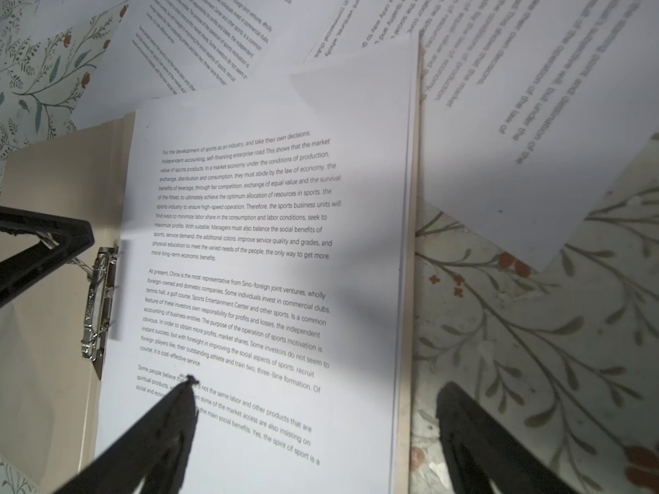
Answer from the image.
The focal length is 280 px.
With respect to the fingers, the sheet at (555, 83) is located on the right.
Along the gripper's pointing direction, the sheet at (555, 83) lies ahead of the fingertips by 6 cm.
